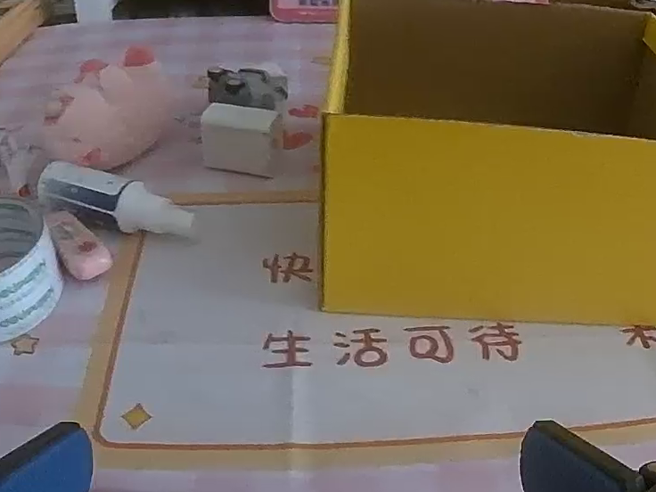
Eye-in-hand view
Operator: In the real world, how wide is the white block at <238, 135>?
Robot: For the white block at <238, 135>, the width is 56mm.
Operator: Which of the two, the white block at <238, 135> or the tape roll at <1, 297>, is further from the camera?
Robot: Between the white block at <238, 135> and the tape roll at <1, 297>, the one lying at greater depth is the white block.
